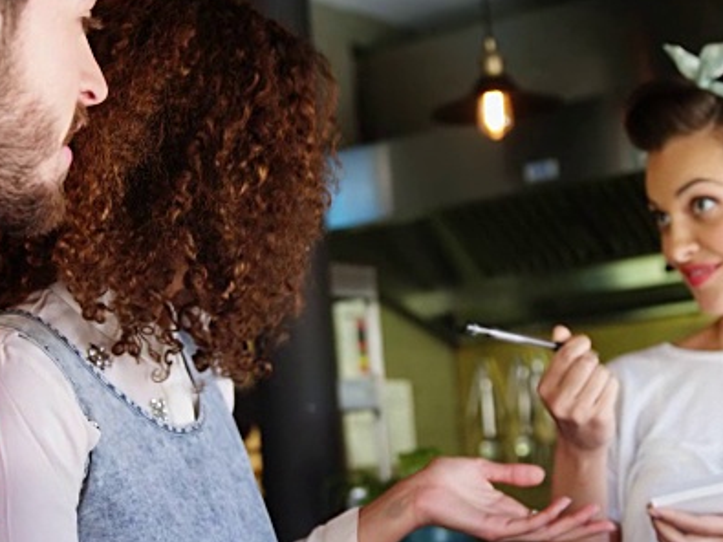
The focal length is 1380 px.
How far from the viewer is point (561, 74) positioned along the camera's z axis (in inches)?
199

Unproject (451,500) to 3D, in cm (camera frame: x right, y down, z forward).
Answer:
(12, 30, 178)

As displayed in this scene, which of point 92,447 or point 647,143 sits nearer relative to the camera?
point 92,447

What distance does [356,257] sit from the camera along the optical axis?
18.9ft

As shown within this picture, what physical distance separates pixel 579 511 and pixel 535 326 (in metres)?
3.83

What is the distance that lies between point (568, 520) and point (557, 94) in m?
3.41

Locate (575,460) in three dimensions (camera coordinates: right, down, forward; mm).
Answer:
(317, 281, 2058)

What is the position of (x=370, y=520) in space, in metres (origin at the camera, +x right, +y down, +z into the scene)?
(0.01, 0.32, 1.76)

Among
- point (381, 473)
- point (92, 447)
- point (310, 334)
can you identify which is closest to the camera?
point (92, 447)

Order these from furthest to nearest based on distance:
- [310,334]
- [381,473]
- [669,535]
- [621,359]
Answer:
[381,473] → [310,334] → [621,359] → [669,535]

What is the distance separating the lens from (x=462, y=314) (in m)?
5.84

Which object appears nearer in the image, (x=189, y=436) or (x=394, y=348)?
(x=189, y=436)

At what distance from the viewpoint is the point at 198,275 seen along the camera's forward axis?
5.07 feet

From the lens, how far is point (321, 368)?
3.83m

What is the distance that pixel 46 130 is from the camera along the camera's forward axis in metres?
1.15

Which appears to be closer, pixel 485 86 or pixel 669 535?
pixel 669 535

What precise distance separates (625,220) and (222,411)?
3709mm

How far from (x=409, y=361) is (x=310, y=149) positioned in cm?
428

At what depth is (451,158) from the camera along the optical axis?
5.16m

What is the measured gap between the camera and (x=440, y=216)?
541cm

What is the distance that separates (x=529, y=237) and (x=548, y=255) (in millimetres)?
107

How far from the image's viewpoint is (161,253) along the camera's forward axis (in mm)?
1493

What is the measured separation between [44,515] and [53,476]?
0.04 m
